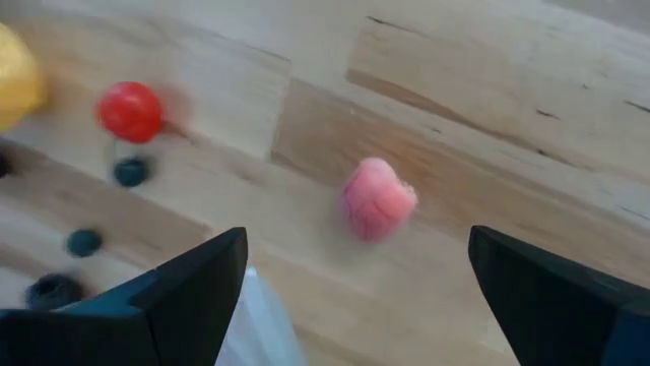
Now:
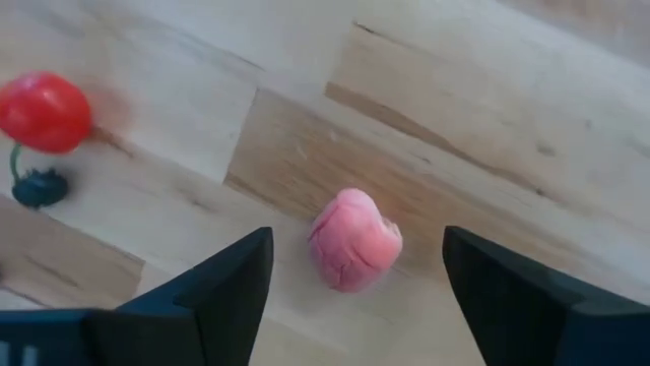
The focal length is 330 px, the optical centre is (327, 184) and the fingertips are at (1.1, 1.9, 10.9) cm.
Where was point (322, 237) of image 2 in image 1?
[349, 198]
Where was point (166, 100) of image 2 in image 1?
[217, 94]
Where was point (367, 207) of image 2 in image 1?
[385, 172]
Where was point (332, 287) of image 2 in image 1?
[358, 238]
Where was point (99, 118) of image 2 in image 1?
[167, 113]
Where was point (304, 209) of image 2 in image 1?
[334, 176]
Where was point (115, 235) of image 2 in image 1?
[186, 207]
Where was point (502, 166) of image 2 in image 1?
[505, 131]
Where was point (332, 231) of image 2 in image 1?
[356, 192]
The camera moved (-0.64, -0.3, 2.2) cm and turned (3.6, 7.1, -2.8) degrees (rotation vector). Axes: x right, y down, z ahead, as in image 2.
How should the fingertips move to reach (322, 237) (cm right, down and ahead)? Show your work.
Same point in image 1: (349, 198)
Lens distortion: small
Without the rotation = (349, 198) rotated by (-3.6, -7.1, 2.8) degrees = (307, 219)
Shift in y = 219 - 237 = -18 px
Pixels from centre = 219 - 184 = 35 px
Depth = (focal length × move down - pixels from centre × move ahead) / shift = (330 × (-0.3) - 35 × 2.2) / (-18) = (-99 - 77) / (-18) = -176 / (-18) = 9.8 cm
Right of the camera = (x - centre x) × depth / focal length = (322 - 327) × 9.8 / 330 = -0.1 cm
Down from the camera = (y - centre y) × depth / focal length = (237 - 184) × 9.8 / 330 = 1.6 cm
Offset = (right, down, depth) - fingertips = (-0.1, 1.6, 9.8) - (1.1, 1.9, 10.9) = (-1.2, -0.3, -1.1) cm
Would closing now pinch that exact spot? yes
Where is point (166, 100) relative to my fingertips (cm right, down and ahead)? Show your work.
Same point in image 1: (217, 94)
Lens distortion: small
Without the rotation = (217, 94) rotated by (-3.6, -7.1, 2.8) degrees = (176, 106)
Shift in x = 176 - 166 = 10 px
Pixels from centre = 176 - 327 = -151 px
Depth = (focal length × move right - pixels from centre × move ahead) / shift = (330 × (-0.64) - (-151) × 2.2) / 10 = (-211.2 - (-332.2)) / 10 = 121 / 10 = 12.1 cm
Right of the camera = (x - centre x) × depth / focal length = (166 - 327) × 12.1 / 330 = -5.9 cm
Down from the camera = (y - centre y) × depth / focal length = (100 - 184) × 12.1 / 330 = -3.1 cm
Offset = (right, down, depth) - fingertips = (-5.9, -3.1, 12.1) - (1.1, 1.9, 10.9) = (-7.0, -5.0, 1.2) cm
Would closing now pinch that exact spot? no
